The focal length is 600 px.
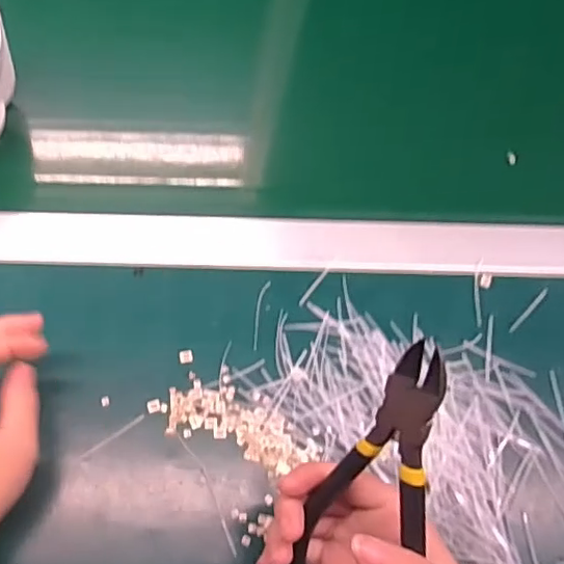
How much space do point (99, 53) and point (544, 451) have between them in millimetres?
948

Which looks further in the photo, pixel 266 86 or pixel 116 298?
pixel 266 86

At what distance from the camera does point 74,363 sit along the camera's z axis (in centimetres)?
37.3

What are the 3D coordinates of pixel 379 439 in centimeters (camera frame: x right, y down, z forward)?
(3.8, 6.7, 26.3)

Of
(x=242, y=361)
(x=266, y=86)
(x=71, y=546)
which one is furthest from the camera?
(x=266, y=86)

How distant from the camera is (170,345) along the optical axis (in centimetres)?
39.4

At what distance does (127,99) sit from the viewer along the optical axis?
3.582ft

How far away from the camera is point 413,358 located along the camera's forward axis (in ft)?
0.825

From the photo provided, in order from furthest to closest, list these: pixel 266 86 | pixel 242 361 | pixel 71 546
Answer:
pixel 266 86 > pixel 242 361 > pixel 71 546

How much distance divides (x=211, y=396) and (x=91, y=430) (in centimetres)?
8.0

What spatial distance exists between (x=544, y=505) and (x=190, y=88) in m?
0.897

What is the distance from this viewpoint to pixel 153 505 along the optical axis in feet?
1.125

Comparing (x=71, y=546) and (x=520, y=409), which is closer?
(x=71, y=546)

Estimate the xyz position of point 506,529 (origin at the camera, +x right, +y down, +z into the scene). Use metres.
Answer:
(0.128, 0.149, 0.386)

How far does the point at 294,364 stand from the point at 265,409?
0.126 feet

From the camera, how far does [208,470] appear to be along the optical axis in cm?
36.1

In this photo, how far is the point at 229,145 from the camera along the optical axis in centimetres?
48.7

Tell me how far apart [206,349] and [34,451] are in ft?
0.461

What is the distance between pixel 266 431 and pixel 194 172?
0.215 metres

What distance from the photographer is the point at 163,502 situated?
34.5cm

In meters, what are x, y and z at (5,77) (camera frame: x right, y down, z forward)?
(-0.218, -0.161, 0.443)

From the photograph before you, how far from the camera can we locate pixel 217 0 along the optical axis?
1.007 meters

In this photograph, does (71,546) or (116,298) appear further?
(116,298)
